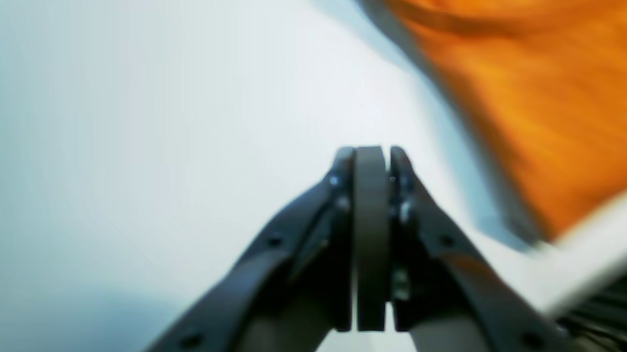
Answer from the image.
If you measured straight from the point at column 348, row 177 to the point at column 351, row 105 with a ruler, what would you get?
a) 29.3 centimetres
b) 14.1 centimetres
b
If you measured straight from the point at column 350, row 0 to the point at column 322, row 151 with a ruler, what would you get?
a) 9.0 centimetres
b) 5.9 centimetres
a
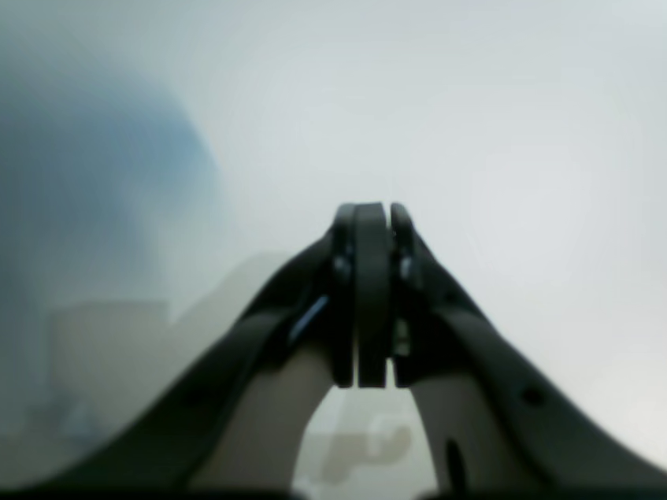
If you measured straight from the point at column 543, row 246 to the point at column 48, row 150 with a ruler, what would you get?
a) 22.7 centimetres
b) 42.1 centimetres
a
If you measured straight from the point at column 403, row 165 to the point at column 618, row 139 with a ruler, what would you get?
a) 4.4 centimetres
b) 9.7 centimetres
b
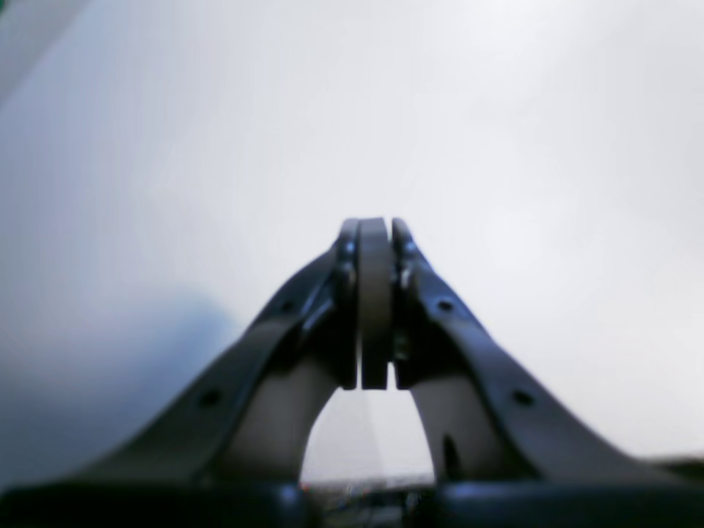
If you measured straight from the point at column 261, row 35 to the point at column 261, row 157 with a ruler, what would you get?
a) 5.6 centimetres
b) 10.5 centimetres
b
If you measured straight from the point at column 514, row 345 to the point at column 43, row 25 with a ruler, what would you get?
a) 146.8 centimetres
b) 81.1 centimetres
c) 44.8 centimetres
c
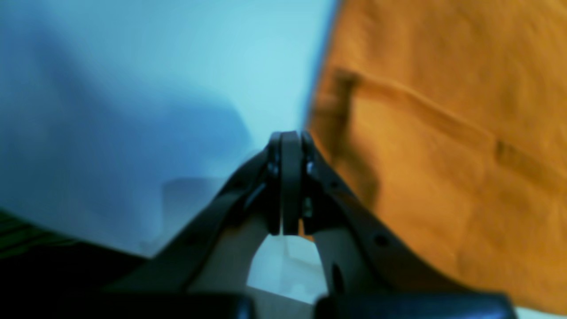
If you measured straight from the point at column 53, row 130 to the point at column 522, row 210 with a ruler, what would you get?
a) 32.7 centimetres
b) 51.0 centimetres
a
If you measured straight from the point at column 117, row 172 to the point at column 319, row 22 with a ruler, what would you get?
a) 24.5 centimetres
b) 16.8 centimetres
b
